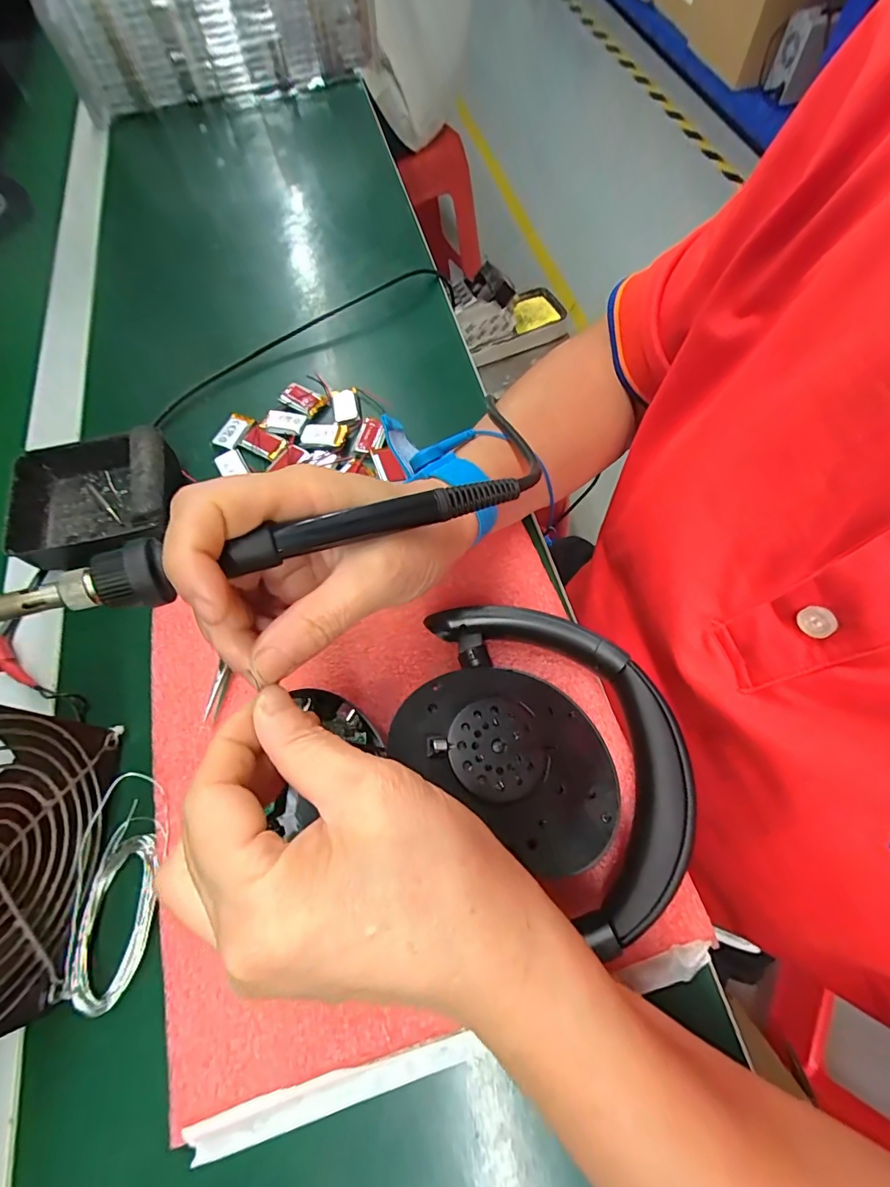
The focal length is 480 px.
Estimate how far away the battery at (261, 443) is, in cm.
33.5
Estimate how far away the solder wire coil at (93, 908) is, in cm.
22.1
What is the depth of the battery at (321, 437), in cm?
33.4
